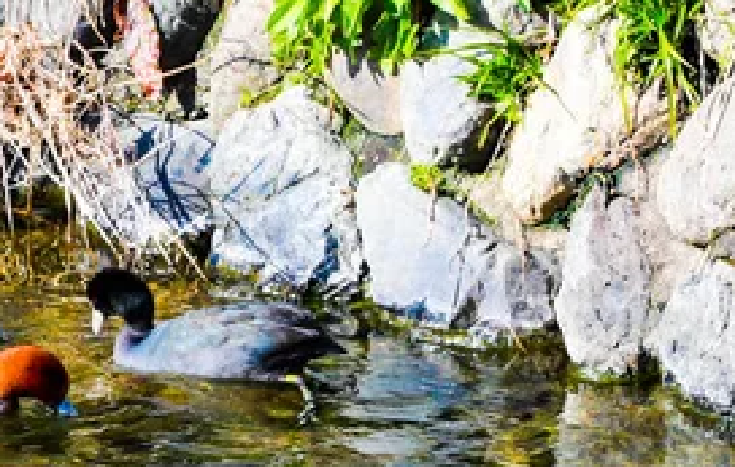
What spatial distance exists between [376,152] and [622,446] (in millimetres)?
3704

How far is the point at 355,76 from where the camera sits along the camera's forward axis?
1889cm

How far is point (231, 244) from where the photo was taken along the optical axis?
64.5 feet

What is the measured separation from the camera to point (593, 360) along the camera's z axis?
1690 cm

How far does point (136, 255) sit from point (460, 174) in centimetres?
207

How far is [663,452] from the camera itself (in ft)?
50.6

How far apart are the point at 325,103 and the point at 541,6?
5.25 ft

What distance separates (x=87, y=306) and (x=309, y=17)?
4.75 feet

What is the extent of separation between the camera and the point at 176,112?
20.6m

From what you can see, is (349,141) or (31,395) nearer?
(31,395)

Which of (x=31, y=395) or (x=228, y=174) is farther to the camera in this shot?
(x=228, y=174)

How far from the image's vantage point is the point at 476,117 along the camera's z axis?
708 inches

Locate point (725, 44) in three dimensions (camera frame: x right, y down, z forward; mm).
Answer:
(1229, -650, 16577)

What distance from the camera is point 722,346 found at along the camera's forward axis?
1599cm

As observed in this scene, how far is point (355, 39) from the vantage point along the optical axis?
61.1ft

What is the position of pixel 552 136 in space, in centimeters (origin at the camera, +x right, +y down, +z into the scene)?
(67, -35, 1748)

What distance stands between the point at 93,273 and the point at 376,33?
1.70m

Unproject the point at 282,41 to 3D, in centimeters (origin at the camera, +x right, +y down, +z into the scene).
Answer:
(-34, -77, 1929)

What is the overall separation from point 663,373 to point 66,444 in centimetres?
224

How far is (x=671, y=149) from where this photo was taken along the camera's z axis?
16.9 meters
